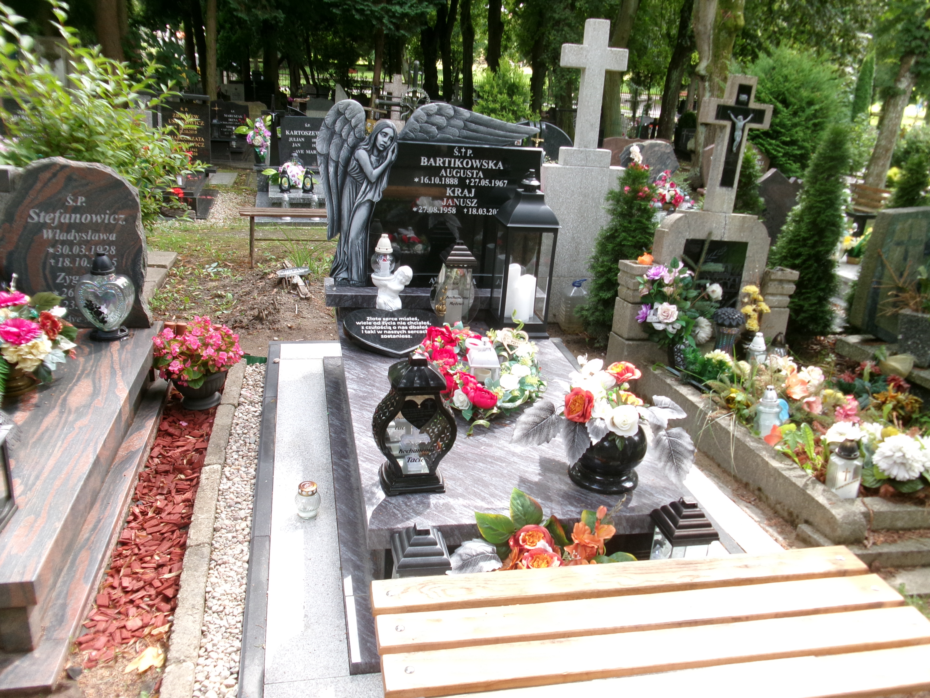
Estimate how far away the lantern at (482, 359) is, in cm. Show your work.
Endpoints: (482, 337), (482, 382)
True size ≈ 16.7 cm
Apparent size = 382 - 337 = 45 px
Focal length ≈ 750 px
Distance = focal length * true size / apparent size = 750 * 16.7 / 45 = 278.3 cm
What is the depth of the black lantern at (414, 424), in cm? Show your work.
Endpoints: (414, 352), (422, 492)
True size ≈ 37.4 cm
Apparent size = sqrt((422 - 414)^2 + (492 - 352)^2) = 140 px
Distance = focal length * true size / apparent size = 750 * 37.4 / 140 = 200.4 cm
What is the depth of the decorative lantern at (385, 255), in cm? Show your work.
Endpoints: (385, 233), (385, 276)
True size ≈ 17.1 cm
Apparent size = 276 - 233 = 43 px
Distance = focal length * true size / apparent size = 750 * 17.1 / 43 = 298.3 cm
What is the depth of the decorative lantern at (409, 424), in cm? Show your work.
Endpoints: (412, 353), (432, 492)
True size ≈ 37.4 cm
Apparent size = sqrt((432 - 412)^2 + (492 - 353)^2) = 140 px
Distance = focal length * true size / apparent size = 750 * 37.4 / 140 = 200.4 cm
